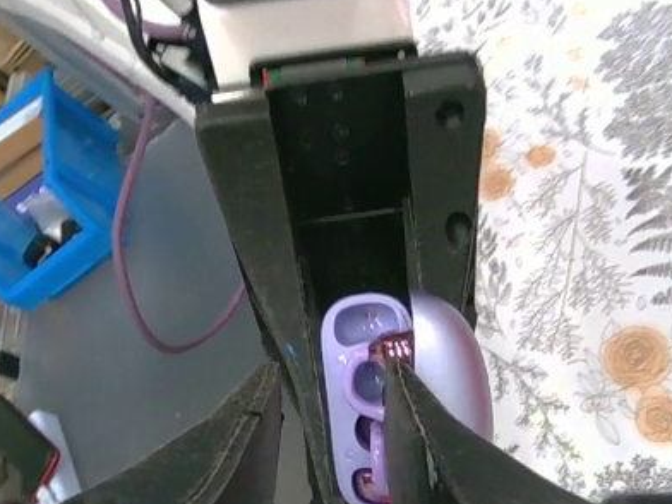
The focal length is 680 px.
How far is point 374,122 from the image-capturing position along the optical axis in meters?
0.200

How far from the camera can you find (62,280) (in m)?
0.757

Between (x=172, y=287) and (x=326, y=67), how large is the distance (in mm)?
523

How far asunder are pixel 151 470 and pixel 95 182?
73.7 centimetres

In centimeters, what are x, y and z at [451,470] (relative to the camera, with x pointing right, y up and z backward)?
(1.5, -2.8, -8.5)

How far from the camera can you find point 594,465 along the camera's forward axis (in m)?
0.396

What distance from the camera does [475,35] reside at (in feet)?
2.003

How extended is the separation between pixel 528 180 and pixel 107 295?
468 millimetres

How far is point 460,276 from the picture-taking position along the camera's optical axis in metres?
0.196

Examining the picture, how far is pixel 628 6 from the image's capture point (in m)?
0.535

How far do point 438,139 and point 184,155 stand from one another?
0.629 meters

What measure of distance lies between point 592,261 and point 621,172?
7.0 centimetres

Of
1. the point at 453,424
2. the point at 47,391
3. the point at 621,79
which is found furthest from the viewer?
the point at 47,391

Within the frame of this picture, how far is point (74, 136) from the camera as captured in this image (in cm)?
79.1

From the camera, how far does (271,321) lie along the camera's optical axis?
19.9cm

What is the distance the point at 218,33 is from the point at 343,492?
0.448ft

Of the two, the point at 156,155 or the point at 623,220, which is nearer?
the point at 623,220

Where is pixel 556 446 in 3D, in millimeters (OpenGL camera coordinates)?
(138, -122, -413)

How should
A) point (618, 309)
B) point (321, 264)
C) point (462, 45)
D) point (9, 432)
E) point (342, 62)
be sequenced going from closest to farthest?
point (342, 62), point (321, 264), point (618, 309), point (462, 45), point (9, 432)

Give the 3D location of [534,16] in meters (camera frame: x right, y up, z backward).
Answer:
(0.169, 0.200, -0.583)

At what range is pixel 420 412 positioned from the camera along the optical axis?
0.108 metres

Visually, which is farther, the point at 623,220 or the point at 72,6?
the point at 623,220

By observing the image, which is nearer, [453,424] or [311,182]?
[453,424]
